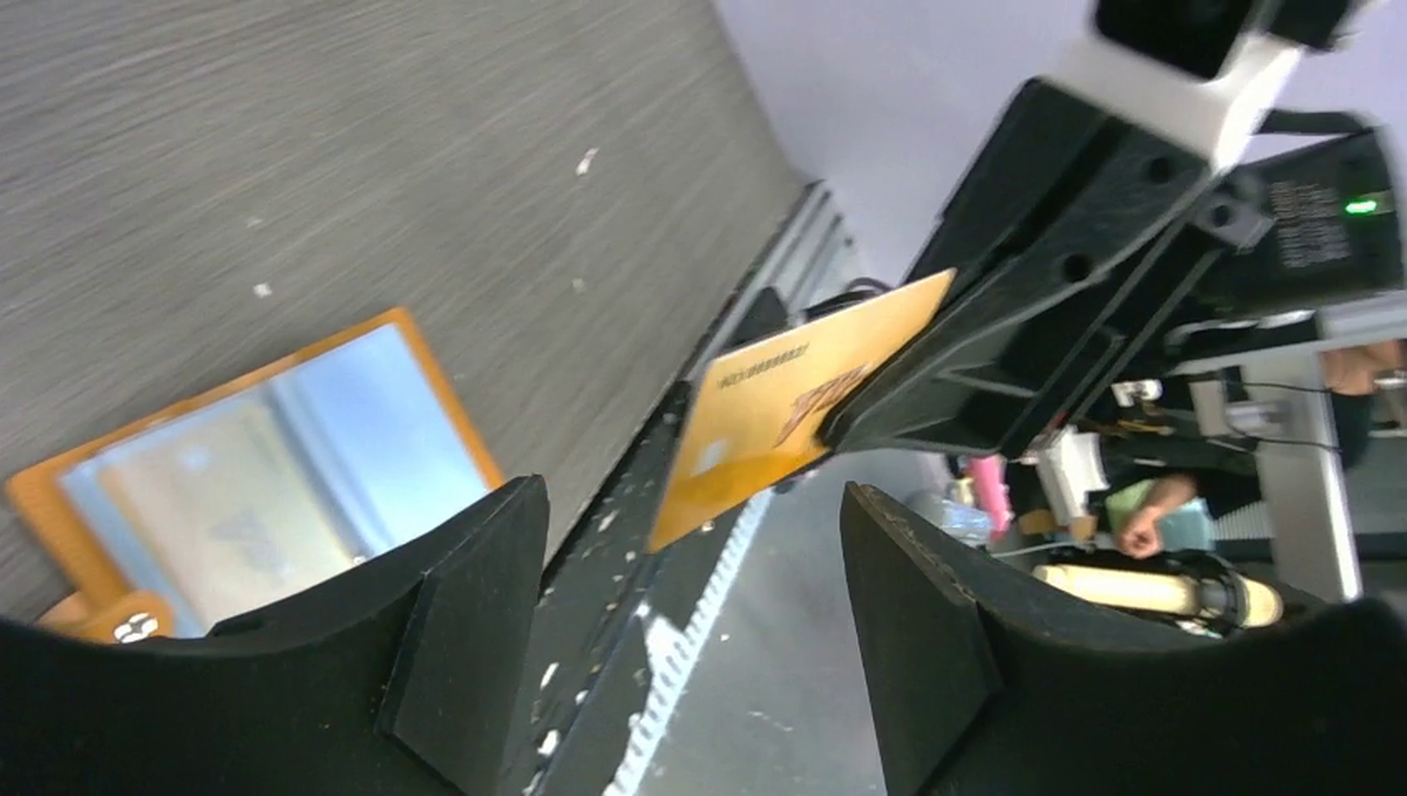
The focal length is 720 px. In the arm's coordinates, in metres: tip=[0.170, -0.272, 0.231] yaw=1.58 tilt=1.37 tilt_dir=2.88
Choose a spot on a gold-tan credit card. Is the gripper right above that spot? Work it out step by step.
Gold-tan credit card: at (797, 398)
Spot straight below the gripper: (688, 488)
Error right in the picture ~ 0.017 m
Error up in the picture ~ 0.021 m
Picture right, in the arm's axes = (cos(yaw), sin(yaw)) = (cos(1.58), sin(1.58)) = (-0.009, 1.000)
Picture up, in the arm's axes = (-sin(yaw), cos(yaw)) = (-1.000, -0.009)
Move = error right * picture right + error up * picture up = 0.017 * (-0.009, 1.000) + 0.021 * (-1.000, -0.009) = (-0.021, 0.017) m
Goal = tip + move = (0.170, -0.272) + (-0.021, 0.017) = (0.149, -0.255) m
Length of the move = sqrt((-0.021)**2 + 0.017**2) = 0.027 m
Lined up (within 0.02 m)? 0.027 >= 0.02, so no
